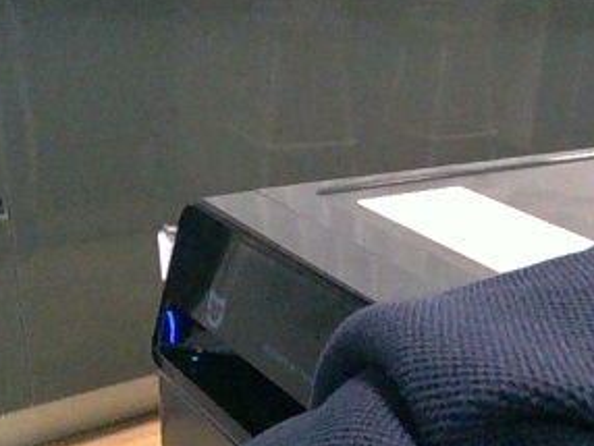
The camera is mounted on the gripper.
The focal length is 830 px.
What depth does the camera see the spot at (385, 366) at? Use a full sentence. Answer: Relative to the camera, the spot at (385, 366) sits at a depth of 7.8cm.
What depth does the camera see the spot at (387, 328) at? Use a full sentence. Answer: Relative to the camera, the spot at (387, 328) sits at a depth of 8.1cm.
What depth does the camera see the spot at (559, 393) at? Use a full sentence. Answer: Relative to the camera, the spot at (559, 393) sits at a depth of 6.7cm.
